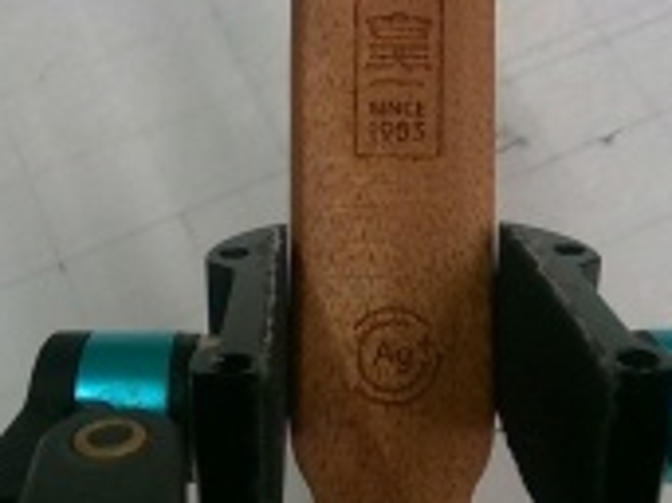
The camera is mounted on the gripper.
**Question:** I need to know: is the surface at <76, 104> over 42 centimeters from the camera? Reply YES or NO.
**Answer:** NO

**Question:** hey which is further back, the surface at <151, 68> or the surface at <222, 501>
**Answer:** the surface at <151, 68>

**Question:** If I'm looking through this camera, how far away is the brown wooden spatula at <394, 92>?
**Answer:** 8.6 centimeters

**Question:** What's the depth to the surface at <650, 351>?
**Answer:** 7.3 centimeters

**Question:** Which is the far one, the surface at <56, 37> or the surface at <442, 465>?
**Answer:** the surface at <56, 37>

